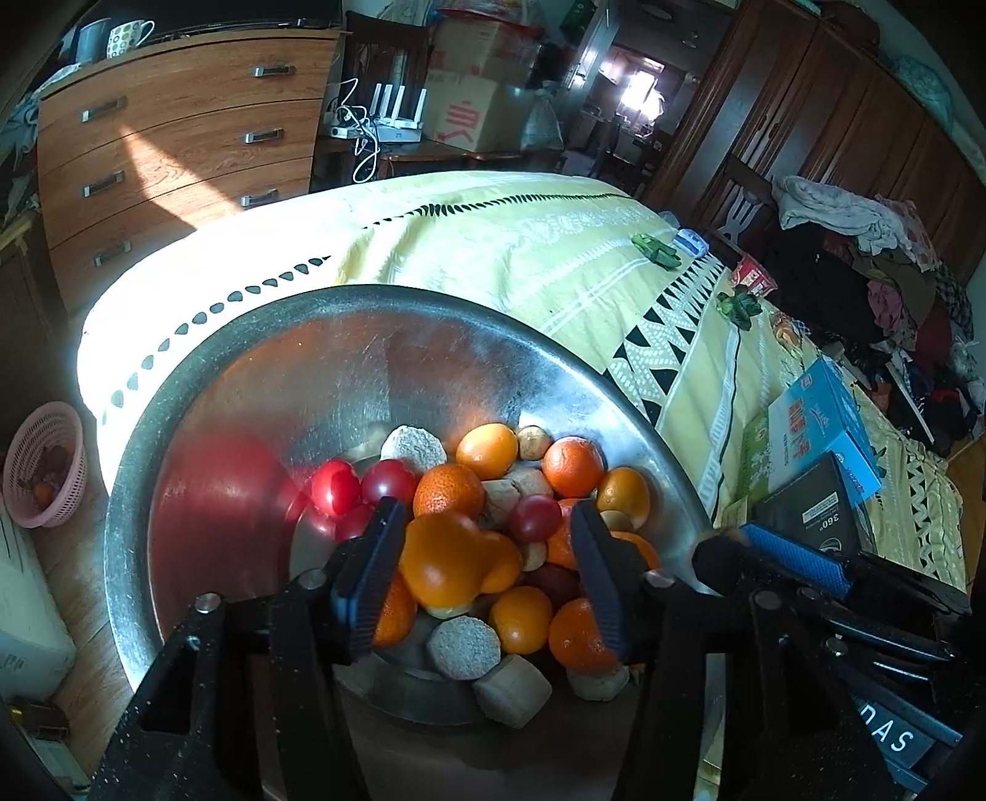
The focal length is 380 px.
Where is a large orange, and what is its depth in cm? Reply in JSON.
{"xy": [450, 488], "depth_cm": 18.4}
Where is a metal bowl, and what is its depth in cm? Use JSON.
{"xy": [313, 376], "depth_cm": 17.5}
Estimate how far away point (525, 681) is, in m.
0.14
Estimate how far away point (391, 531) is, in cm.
9.9
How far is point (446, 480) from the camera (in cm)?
18.6
